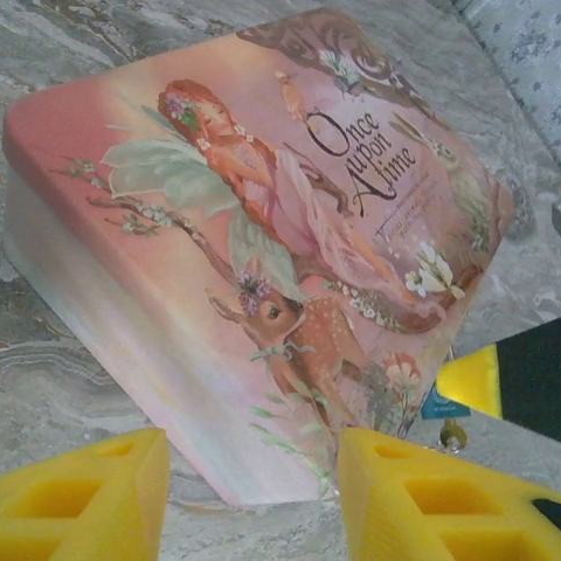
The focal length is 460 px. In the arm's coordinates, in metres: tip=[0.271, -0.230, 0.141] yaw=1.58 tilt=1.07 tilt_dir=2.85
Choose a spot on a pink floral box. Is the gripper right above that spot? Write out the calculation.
Pink floral box: at (251, 234)
Spot straight below the gripper: (179, 480)
Error right in the picture ≈ 0.021 m
Error up in the picture ≈ 0.088 m
Picture right, in the arm's axes = (cos(yaw), sin(yaw)) = (cos(1.58), sin(1.58)) = (-0.009, 1.000)
Picture up, in the arm's axes = (-sin(yaw), cos(yaw)) = (-1.000, -0.009)
Move = error right * picture right + error up * picture up = 0.021 * (-0.009, 1.000) + 0.088 * (-1.000, -0.009) = (-0.088, 0.020) m
Goal = tip + move = (0.271, -0.230) + (-0.088, 0.020) = (0.183, -0.210) m
Distance to move = sqrt((-0.088)^2 + 0.020^2) = 0.090 m
Lined up (within 0.02 m)? 0.090 >= 0.02, so no
